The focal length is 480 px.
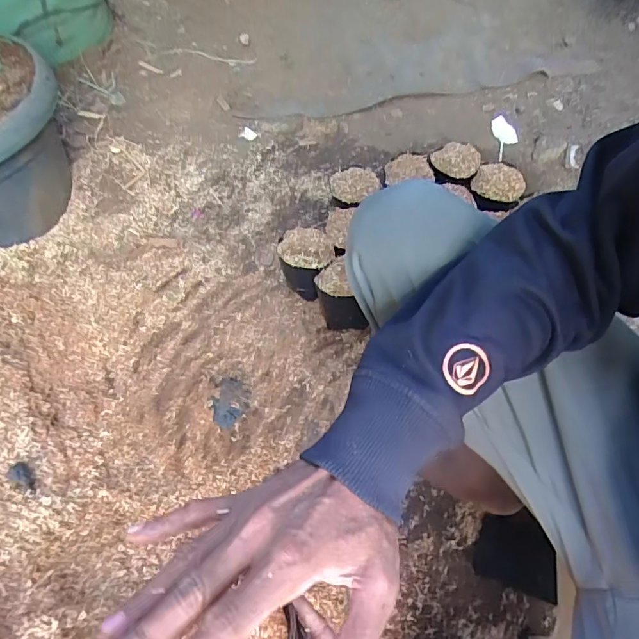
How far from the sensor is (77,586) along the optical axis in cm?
59.7

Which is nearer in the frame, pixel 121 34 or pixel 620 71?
pixel 620 71

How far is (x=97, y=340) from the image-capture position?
0.87 m

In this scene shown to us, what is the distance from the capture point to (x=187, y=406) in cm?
80.7

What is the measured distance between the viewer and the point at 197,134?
1149mm

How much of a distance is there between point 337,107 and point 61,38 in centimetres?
66.9

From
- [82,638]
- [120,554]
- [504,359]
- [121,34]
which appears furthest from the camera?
[121,34]

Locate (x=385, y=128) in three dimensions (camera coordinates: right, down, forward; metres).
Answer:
(0.145, -0.418, 1.046)

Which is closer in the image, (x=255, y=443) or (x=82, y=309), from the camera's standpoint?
(x=255, y=443)

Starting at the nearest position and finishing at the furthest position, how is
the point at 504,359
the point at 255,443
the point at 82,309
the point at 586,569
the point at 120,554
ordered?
the point at 504,359, the point at 586,569, the point at 120,554, the point at 255,443, the point at 82,309

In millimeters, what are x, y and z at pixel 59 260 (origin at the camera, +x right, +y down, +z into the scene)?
(-500, -113, 922)

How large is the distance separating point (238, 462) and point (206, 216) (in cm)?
53.6

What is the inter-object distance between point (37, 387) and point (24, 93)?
48.3 centimetres

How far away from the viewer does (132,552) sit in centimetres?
65.0

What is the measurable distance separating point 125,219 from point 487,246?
0.85 m

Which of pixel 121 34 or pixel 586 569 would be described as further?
pixel 121 34

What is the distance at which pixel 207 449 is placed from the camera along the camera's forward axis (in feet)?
2.52

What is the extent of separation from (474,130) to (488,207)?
33.0 centimetres

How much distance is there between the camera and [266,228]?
39.20 inches

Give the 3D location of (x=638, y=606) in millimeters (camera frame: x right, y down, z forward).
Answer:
(221, 199, 332)

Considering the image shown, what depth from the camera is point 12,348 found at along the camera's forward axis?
0.77 m

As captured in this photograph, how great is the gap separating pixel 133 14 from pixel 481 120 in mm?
1046

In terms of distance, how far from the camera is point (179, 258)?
976mm
